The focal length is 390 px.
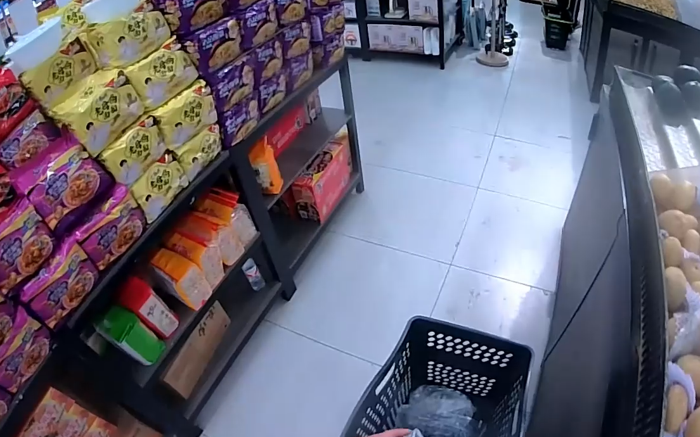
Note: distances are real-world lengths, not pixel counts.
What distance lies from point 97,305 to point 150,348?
0.262 meters

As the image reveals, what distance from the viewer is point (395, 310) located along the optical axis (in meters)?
1.623

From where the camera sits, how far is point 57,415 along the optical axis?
2.675 feet

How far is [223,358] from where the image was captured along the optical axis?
1.435 meters

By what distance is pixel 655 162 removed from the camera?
0.834 metres

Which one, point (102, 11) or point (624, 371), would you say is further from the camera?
point (102, 11)

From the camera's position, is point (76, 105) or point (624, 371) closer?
point (624, 371)

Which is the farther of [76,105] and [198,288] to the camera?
[198,288]

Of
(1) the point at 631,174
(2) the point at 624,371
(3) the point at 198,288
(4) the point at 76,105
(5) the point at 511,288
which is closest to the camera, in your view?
(2) the point at 624,371

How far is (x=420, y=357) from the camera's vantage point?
3.980 feet

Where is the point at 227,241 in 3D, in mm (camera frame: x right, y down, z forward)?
(-417, 76, 1279)

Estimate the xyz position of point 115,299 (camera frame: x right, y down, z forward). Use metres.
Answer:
(-0.678, 0.227, 0.963)

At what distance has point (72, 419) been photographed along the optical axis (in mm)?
871

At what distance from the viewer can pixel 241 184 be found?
51.02 inches

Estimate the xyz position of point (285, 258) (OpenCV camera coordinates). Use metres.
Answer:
(-0.293, 0.181, 1.740)

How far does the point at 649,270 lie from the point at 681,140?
0.534 m

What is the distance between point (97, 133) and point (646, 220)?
1295mm

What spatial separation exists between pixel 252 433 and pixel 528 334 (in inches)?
46.76

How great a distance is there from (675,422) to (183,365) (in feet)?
4.665

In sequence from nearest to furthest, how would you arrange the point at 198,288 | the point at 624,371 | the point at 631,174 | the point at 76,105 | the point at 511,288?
the point at 624,371 < the point at 76,105 < the point at 631,174 < the point at 198,288 < the point at 511,288

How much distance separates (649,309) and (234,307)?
1485 mm

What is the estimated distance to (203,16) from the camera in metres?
0.959

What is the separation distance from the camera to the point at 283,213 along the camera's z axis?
6.430 ft
